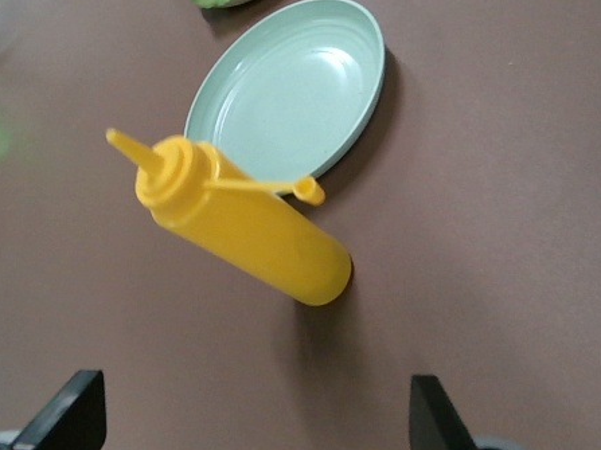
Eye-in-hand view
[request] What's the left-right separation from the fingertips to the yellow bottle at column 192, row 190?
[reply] 4 centimeters left
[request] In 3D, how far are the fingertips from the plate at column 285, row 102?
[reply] 31 centimeters
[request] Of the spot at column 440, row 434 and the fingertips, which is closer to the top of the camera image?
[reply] the fingertips
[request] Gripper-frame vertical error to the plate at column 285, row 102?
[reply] 11 centimeters up
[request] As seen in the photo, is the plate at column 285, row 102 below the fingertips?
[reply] no
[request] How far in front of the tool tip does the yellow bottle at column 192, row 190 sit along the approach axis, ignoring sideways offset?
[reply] 8 centimeters
